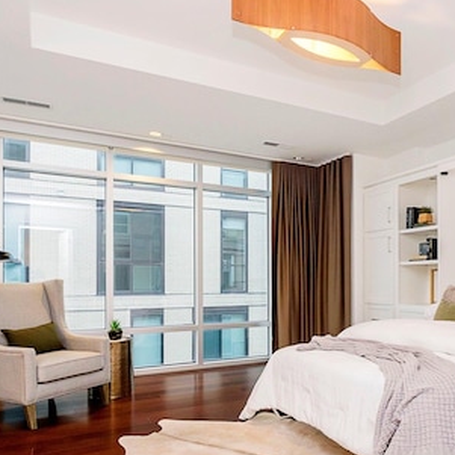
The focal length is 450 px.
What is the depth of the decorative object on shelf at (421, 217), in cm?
468.4
